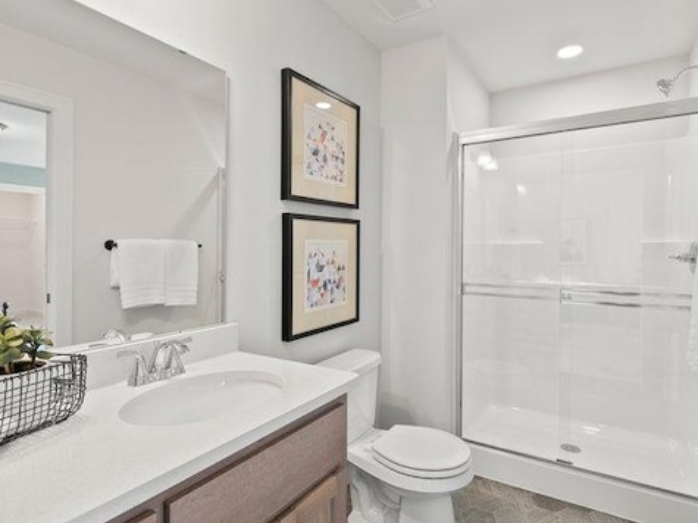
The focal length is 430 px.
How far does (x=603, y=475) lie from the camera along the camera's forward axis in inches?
81.6

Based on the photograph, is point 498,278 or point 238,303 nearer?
point 238,303

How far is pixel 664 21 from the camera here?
7.14 feet

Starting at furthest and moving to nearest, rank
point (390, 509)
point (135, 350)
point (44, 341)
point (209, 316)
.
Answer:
1. point (390, 509)
2. point (209, 316)
3. point (135, 350)
4. point (44, 341)

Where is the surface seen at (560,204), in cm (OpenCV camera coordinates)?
(118, -31, 234)

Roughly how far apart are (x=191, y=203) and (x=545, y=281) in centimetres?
188

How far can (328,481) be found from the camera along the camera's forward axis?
126cm

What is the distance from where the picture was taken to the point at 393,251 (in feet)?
8.49

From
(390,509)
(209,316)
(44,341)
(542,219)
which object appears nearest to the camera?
(44,341)

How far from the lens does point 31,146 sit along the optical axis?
3.74 feet

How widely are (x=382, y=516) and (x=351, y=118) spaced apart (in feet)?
6.27

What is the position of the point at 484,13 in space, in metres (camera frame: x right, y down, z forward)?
(0.70, -1.27, 2.17)

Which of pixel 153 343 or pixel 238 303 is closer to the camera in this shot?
pixel 153 343

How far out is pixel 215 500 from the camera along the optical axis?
2.96 ft

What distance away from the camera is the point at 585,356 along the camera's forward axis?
2.35 meters

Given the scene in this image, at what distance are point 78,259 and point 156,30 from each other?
764 mm

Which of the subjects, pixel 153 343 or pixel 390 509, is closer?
pixel 153 343

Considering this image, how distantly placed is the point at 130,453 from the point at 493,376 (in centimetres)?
215

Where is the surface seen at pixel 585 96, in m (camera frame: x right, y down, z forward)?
(1.62, -1.13, 2.87)

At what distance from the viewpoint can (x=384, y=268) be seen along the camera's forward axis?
2.61m

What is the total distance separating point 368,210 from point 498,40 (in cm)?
124

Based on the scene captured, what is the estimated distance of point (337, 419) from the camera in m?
1.30

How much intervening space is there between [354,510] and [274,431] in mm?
1153
